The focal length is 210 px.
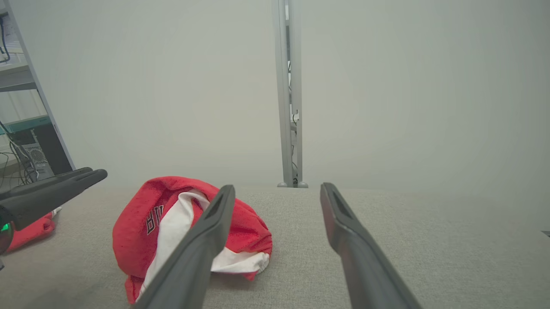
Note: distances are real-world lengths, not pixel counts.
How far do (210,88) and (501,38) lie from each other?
0.821 metres

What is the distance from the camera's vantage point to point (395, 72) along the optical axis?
58.6cm

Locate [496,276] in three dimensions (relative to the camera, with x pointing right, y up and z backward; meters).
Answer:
(0.256, -0.121, -0.229)

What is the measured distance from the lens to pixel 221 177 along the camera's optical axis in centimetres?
81.3

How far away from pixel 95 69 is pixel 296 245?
922 millimetres

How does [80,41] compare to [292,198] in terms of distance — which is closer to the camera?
[292,198]

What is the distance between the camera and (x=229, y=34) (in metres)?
0.625

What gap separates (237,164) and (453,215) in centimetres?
62.5

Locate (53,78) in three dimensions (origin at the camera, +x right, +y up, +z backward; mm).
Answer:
(-844, 355, -763)

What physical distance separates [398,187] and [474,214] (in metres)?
0.370

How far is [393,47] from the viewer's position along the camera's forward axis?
0.565 m

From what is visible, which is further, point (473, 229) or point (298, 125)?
point (298, 125)

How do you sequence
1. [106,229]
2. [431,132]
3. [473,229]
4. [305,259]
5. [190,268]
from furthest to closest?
[431,132] → [106,229] → [473,229] → [305,259] → [190,268]

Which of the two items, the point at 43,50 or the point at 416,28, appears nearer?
the point at 416,28

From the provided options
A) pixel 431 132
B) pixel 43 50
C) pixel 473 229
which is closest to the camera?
pixel 473 229

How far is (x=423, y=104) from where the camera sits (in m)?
0.601

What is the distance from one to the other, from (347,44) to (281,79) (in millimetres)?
207

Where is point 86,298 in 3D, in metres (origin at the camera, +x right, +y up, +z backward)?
(-0.219, -0.148, -0.235)

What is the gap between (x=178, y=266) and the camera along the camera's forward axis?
63mm

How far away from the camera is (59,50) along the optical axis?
28.22 inches

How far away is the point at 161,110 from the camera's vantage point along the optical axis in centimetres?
74.9

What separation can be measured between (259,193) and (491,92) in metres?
0.690

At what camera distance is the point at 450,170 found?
0.652 metres
